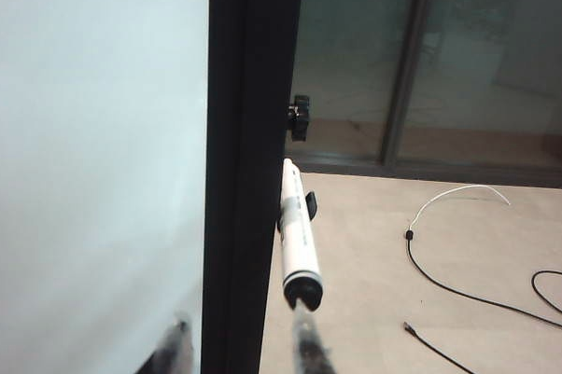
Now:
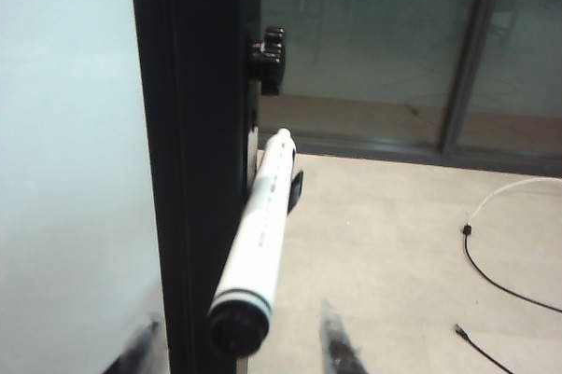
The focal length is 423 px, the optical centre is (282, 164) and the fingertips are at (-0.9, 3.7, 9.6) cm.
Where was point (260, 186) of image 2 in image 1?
[290, 204]
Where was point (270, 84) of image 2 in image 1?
[299, 133]
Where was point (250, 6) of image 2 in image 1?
[289, 83]
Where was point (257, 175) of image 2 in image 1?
[283, 196]
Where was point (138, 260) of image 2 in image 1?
[183, 267]
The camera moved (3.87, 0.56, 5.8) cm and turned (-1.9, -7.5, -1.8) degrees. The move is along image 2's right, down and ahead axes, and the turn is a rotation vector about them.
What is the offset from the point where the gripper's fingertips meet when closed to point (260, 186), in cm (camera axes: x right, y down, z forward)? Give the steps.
Same point in image 1: (290, 204)
Lens distortion: small
Without the rotation = (290, 204) rotated by (1.9, 7.5, 1.8) degrees = (345, 191)
Shift in x = 345 - 260 = 85 px
Pixels from centre = 345 - 282 = 63 px
Depth = (focal length * move right - pixels from centre * move ahead) / shift = (423 * 3.87 - 63 * 5.8) / 85 = (1637.01 - 365.4) / 85 = 1271.61 / 85 = 15.0 cm
Right of the camera = (x - centre x) * depth / focal length = (260 - 282) * 15.0 / 423 = -0.8 cm
Down from the camera = (y - centre y) * depth / focal length = (186 - 164) * 15.0 / 423 = 0.8 cm
From the fingertips = (right, down, depth) - fingertips = (-0.8, 0.8, 15.0) - (-0.9, 3.7, 9.6) = (0.1, -2.9, 5.4) cm
Between the fingers? no
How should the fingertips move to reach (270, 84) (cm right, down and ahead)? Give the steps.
Same point in image 1: (299, 133)
Lens distortion: small
Without the rotation = (299, 133) rotated by (1.9, 7.5, 1.8) degrees = (356, 120)
Shift in x = 356 - 270 = 86 px
Pixels from centre = 356 - 282 = 74 px
Depth = (focal length * move right - pixels from centre * move ahead) / shift = (423 * 3.87 - 74 * 5.8) / 86 = (1637.01 - 429.2) / 86 = 1207.81 / 86 = 14.0 cm
Right of the camera = (x - centre x) * depth / focal length = (270 - 282) * 14.0 / 423 = -0.4 cm
Down from the camera = (y - centre y) * depth / focal length = (84 - 164) * 14.0 / 423 = -2.6 cm
From the fingertips = (right, down, depth) - fingertips = (-0.4, -2.6, 14.0) - (-0.9, 3.7, 9.6) = (0.5, -6.3, 4.4) cm
Between the fingers? no
